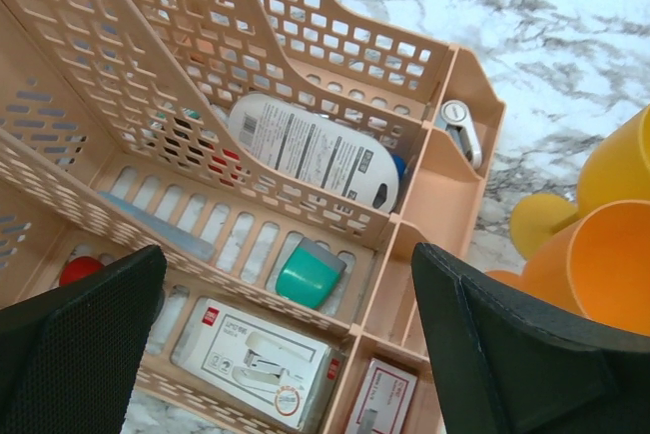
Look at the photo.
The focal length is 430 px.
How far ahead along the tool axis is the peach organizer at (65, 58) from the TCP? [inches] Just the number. 6.5
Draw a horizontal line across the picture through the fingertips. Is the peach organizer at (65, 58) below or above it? above
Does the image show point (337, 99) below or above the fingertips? above
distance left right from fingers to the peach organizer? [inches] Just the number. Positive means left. +5.8
